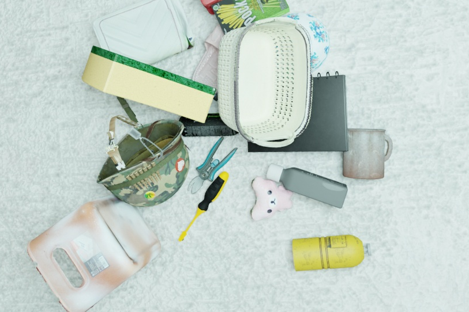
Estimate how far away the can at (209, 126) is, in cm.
120.3
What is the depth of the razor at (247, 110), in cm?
120.0
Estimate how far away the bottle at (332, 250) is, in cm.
114.5
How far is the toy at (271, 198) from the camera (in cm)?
117.9
